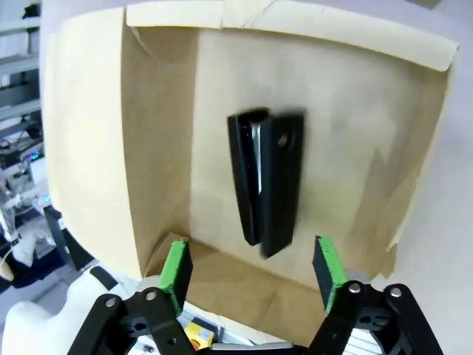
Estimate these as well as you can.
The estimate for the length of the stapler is 12.9 cm.
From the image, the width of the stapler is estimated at 5.3 cm.
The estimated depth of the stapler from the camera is 19.8 cm.
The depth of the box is 21.2 cm.
